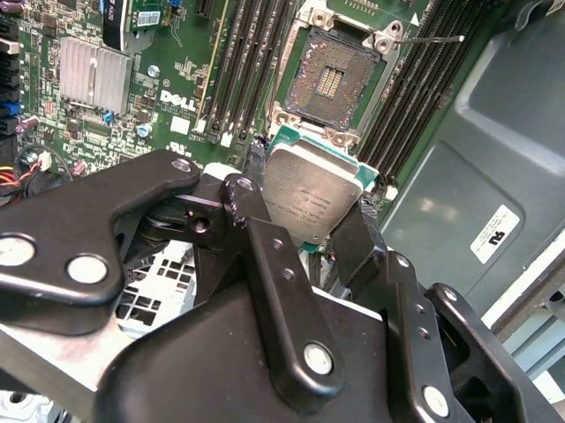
From the lens, the point at x=86, y=101 is about twenty-five centimetres away.
The vector from the point at x=186, y=78 to the point at x=229, y=76 has a length of three centimetres.
Of the two, the point at x=103, y=328 and the point at x=186, y=78, the one nearest the camera is the point at x=103, y=328.
Out of the point at x=357, y=138 and the point at x=481, y=213, the one further from the camera is the point at x=357, y=138.
The range from the camera to the point at x=391, y=119 is twenty-six centimetres.
The scene depth at the point at x=229, y=76 is twenty-five centimetres.
